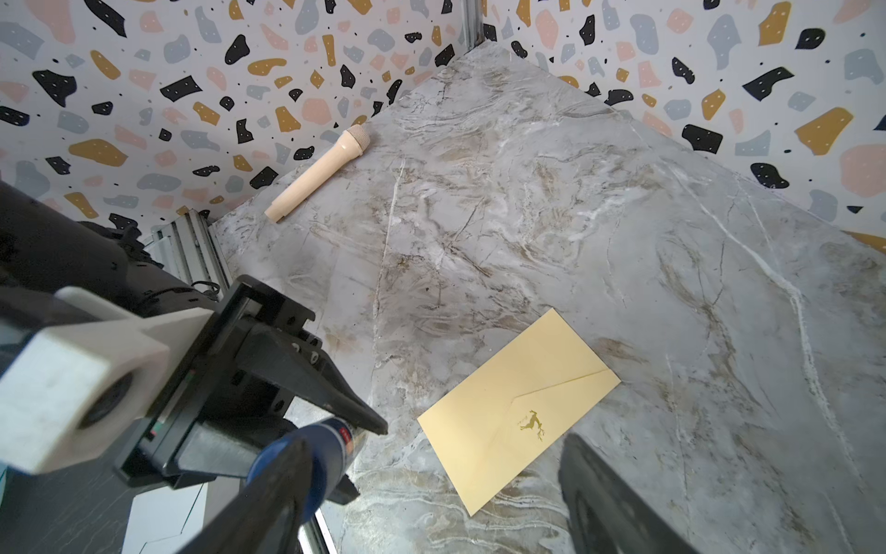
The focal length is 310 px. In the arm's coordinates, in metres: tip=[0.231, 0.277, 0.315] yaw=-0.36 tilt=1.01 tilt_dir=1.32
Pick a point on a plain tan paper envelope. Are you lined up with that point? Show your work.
Plain tan paper envelope: pixel (503, 416)
Where the gripper would land if lowered straight down: (480, 465)
Offset right in the image ≈ 0.031 m
Offset up in the image ≈ 0.046 m
Image right, in the arm's axes = (cos(yaw), sin(yaw)) = (cos(-0.36), sin(-0.36)) = (0.936, -0.352)
Image up, in the arm's axes = (-sin(yaw), cos(yaw)) = (0.352, 0.936)
Move = offset right * image right + offset up * image up = 0.031 * (0.936, -0.352) + 0.046 * (0.352, 0.936) = (0.045, 0.032) m
Target = tip + move = (0.231, 0.277) + (0.045, 0.032) = (0.276, 0.309) m
Length of the move = sqrt(0.045^2 + 0.032^2) = 0.055 m
Lined up (within 0.02 m)? 0.055 >= 0.02, so no
